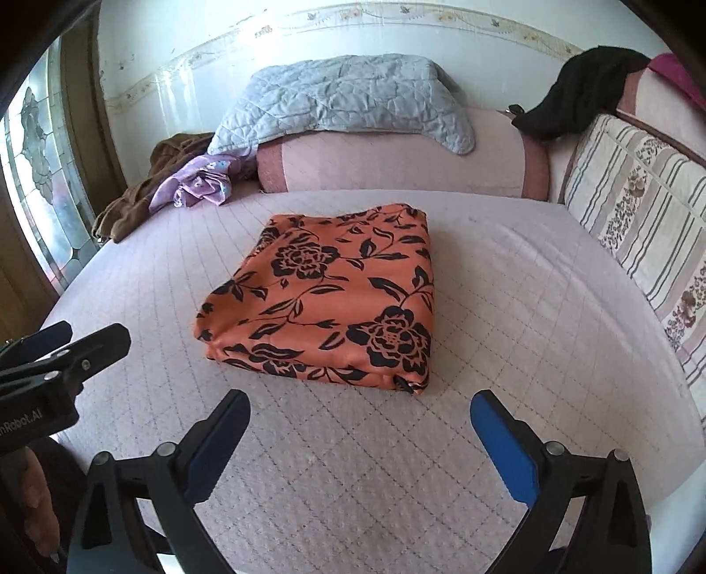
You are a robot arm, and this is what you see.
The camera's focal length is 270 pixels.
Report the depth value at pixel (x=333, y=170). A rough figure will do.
Roughly 63 cm
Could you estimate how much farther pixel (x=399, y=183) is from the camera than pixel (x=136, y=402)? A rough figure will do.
Roughly 41 cm
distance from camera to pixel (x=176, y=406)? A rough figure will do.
Roughly 22 cm
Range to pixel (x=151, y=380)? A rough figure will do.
Roughly 25 cm
